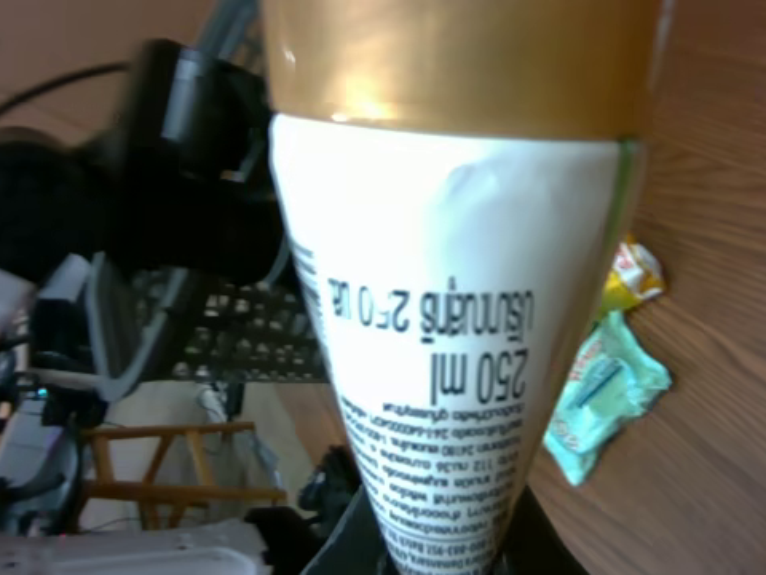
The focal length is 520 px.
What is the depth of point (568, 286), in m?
0.052
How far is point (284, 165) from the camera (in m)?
0.054
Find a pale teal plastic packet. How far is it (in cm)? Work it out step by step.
Position in the image: (616, 382)
Edges: (547, 450), (641, 347)
Span in the image = sqrt((641 - 547)^2 + (450 - 347)^2) = 139 px
Physical span: about 12.2 cm
Depth = focal length * physical span / span in the image = 520 * 12.2 / 139 = 45.6 cm
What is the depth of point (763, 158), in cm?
41.5
